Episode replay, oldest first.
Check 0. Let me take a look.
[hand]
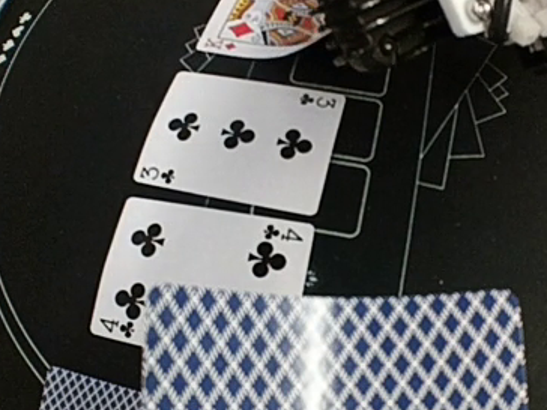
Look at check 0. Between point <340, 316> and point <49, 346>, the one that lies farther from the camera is point <49, 346>.
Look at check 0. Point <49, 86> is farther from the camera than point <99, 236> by 4.0 centimeters.
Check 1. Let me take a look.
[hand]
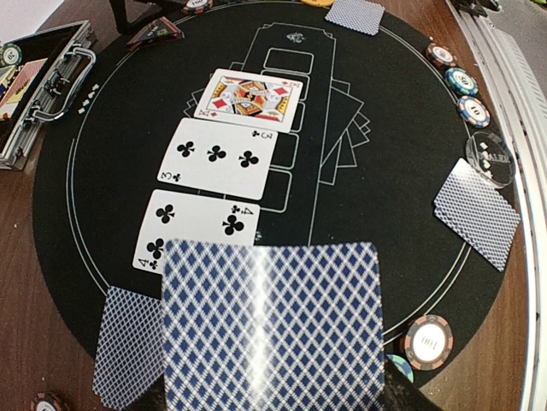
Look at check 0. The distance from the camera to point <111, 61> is 25.6 centimeters.
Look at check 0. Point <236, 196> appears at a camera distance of 21.5 centimeters.
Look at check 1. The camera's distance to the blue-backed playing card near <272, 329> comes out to 6.6 centimeters.
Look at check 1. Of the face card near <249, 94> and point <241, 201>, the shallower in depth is point <241, 201>.
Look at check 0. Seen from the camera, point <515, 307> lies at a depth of 7.3 centimeters.
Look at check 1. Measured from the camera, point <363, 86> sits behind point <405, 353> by 8.5 centimeters.
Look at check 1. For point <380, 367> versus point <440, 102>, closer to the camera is point <380, 367>.
